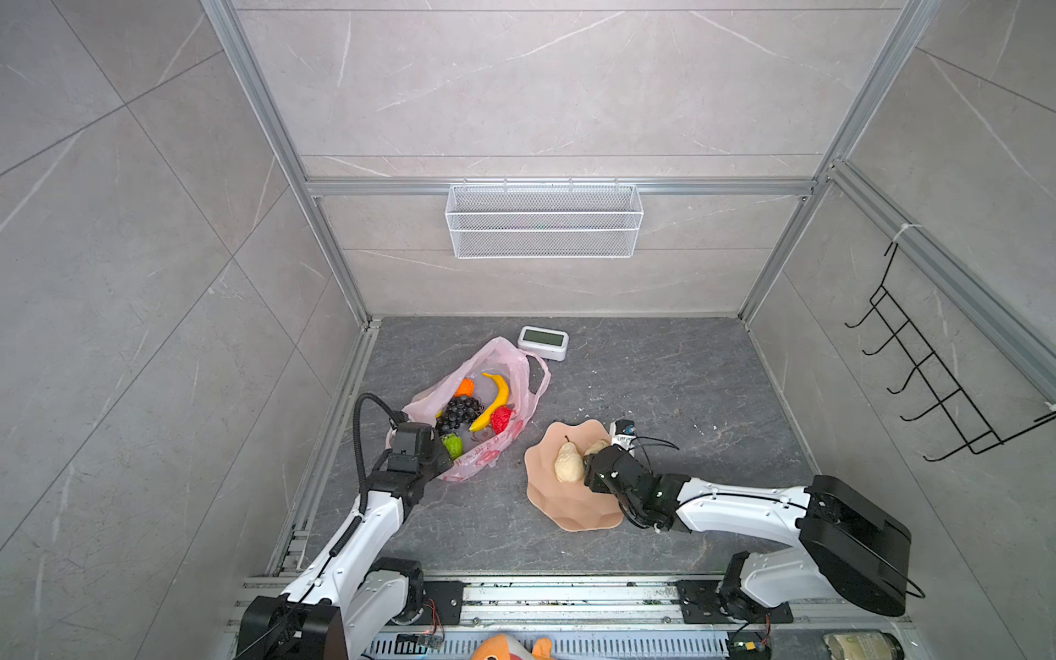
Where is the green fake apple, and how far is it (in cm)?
(454, 444), 89.4 cm
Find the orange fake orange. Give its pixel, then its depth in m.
(466, 388), 1.006 m
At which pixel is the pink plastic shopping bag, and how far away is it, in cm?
(524, 377), 94.8 cm
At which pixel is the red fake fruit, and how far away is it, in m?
(499, 417), 0.933 m
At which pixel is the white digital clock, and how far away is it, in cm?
(550, 344), 110.6 cm
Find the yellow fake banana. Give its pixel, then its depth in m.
(499, 402), 1.000 m
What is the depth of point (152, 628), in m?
0.588
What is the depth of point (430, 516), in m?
0.855
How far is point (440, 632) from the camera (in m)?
0.716
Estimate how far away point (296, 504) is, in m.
0.920
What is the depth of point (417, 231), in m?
1.041
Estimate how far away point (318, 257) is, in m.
1.048
